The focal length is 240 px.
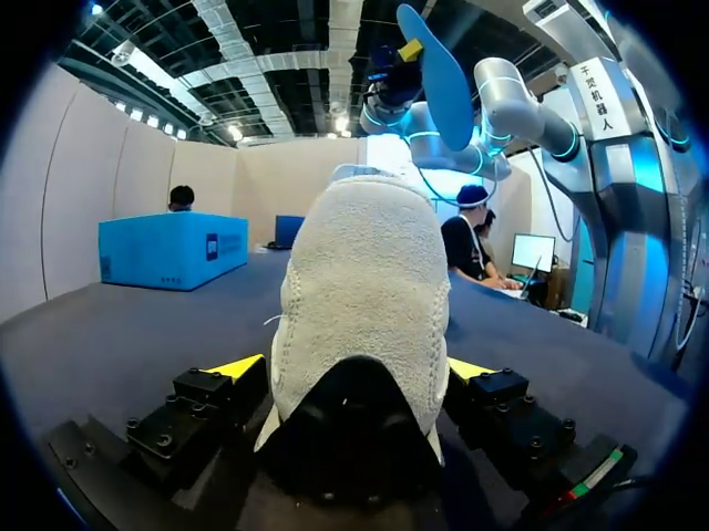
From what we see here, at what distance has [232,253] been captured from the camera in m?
0.55

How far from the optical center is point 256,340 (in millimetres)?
214

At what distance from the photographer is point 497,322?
28.2 centimetres

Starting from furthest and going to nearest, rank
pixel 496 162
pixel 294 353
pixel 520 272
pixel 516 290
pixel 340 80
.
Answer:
1. pixel 340 80
2. pixel 520 272
3. pixel 516 290
4. pixel 496 162
5. pixel 294 353

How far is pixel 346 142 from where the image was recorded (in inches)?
85.91

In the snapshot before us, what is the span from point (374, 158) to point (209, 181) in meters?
1.81

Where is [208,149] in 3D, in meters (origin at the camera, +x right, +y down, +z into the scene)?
(-1.623, -1.369, 2.023)

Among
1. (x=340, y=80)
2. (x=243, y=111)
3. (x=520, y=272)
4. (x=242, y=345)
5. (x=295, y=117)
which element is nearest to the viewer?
(x=242, y=345)

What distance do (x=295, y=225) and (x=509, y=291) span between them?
5.105 ft

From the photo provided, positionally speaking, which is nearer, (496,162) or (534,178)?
(496,162)

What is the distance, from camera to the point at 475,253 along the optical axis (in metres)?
1.39

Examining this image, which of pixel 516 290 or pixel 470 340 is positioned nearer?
pixel 470 340

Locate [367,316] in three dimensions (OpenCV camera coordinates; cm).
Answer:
(0.5, 1.4, 7.1)

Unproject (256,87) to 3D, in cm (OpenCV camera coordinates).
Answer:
(-186.9, -356.7, 323.4)

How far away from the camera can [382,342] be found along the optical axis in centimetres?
6.9

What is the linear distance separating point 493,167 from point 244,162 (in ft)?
8.73

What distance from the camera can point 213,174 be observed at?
2.15 meters

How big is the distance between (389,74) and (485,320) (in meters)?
0.41

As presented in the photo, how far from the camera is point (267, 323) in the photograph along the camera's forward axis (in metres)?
0.26

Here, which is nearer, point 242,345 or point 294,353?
point 294,353

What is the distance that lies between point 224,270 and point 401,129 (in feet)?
1.76

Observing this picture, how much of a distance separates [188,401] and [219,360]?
13.4 cm

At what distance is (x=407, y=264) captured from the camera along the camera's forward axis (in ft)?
0.26
